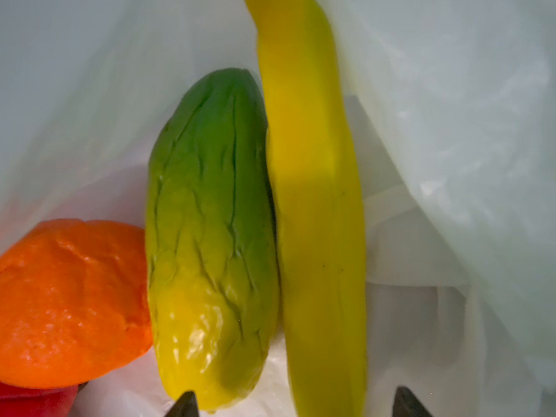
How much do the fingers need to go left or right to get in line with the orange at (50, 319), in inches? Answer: Something like 3.0 inches left.
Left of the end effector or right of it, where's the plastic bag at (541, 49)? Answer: My answer: right.
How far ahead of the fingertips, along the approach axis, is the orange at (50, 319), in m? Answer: Still 0.018 metres.
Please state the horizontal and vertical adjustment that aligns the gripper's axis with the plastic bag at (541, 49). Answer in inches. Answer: Move the gripper 4.0 inches right and 3.4 inches up.
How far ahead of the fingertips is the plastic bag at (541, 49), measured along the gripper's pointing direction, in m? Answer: Roughly 0.080 metres.
